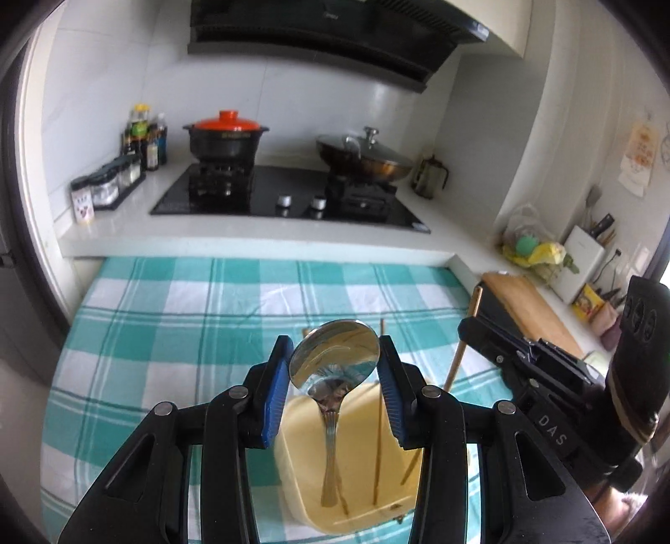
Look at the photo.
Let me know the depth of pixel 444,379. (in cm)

39.1 cm.

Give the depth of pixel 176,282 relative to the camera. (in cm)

42.1 cm.

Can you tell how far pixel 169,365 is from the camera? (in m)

0.301 m.

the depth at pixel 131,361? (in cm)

28.1 cm.

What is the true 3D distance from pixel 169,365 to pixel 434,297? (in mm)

544 mm.

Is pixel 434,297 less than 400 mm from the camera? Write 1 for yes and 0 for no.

0

